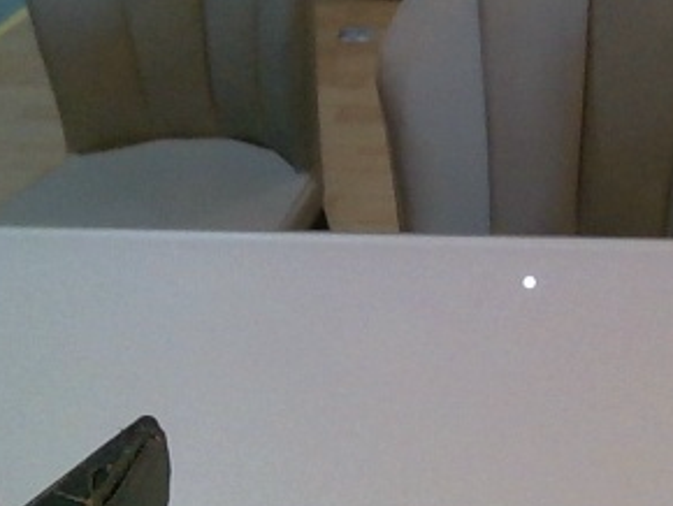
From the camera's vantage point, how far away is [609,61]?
994mm

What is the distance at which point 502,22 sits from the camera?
1.00 meters

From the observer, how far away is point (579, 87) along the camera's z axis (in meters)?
1.02

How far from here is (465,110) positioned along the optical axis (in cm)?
102.2

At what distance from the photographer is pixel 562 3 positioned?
38.96 inches

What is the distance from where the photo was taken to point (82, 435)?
0.64 metres

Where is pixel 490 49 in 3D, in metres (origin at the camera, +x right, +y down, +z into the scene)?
(0.171, -0.224, 1.007)

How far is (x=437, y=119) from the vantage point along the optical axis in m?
1.02

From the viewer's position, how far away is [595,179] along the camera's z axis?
3.435 ft

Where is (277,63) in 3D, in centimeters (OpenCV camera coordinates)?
(-8.3, -27.7, 137.9)

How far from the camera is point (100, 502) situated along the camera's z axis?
3.46 inches
